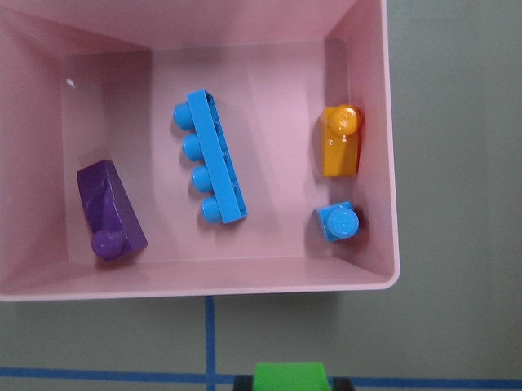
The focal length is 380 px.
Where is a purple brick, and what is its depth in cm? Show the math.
Pixel: (109, 208)
Edges: (86, 166), (124, 256)
Size in the image = √((124 - 86)² + (256 - 166)²) = 98 px
True size ≈ 9.7 cm
Distance from the camera = focal length · true size / size in the image = 380 · 9.7 / 98 = 37.6 cm
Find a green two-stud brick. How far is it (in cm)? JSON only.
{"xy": [289, 376], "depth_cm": 15.8}
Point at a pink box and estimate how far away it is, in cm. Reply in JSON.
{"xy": [196, 287], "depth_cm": 29.7}
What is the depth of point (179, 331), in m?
0.392
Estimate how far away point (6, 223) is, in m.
0.318
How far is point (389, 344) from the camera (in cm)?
38.4
